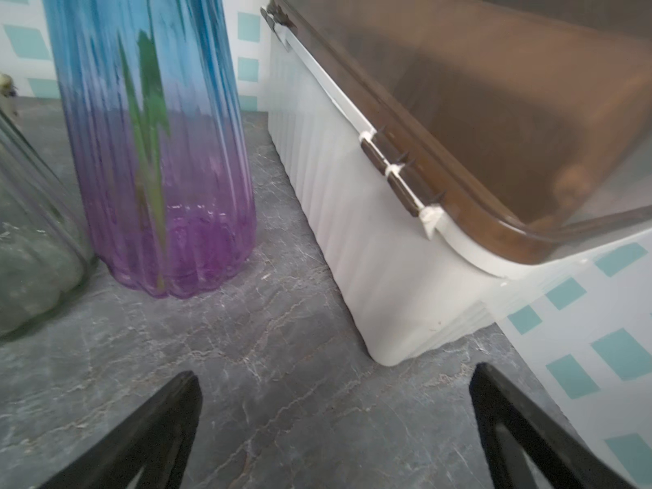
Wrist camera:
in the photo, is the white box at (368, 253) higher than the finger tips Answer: yes
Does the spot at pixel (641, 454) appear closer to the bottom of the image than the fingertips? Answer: yes
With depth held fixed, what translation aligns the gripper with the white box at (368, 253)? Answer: 2.3 centimeters to the right / 0.1 centimeters up
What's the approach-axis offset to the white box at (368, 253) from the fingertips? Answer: 9.0 centimeters
